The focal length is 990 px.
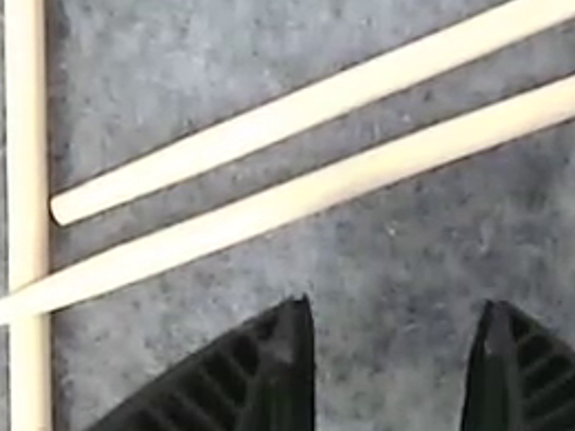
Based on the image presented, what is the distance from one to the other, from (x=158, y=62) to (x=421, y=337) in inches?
2.24

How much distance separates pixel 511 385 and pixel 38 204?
0.076 metres

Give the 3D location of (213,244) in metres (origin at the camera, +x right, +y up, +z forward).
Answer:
(-0.011, -0.004, 0.145)

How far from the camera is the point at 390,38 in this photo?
0.148m

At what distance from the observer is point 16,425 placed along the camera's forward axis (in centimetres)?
15.1

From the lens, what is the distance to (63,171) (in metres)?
0.154

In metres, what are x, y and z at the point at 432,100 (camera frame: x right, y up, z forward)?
(0.021, 0.017, 0.146)

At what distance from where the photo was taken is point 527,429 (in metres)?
0.105

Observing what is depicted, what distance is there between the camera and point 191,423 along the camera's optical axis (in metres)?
0.108

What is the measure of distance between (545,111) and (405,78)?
0.021m

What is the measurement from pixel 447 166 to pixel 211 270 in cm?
3.8

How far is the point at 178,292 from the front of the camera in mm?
151

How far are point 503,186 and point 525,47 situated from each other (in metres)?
0.021

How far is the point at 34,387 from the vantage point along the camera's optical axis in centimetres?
15.0

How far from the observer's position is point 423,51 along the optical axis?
0.146 metres

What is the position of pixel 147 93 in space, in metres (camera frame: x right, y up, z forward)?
(-0.021, 0.018, 0.153)

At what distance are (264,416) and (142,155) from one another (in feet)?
0.176

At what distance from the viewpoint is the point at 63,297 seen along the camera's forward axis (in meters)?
0.148
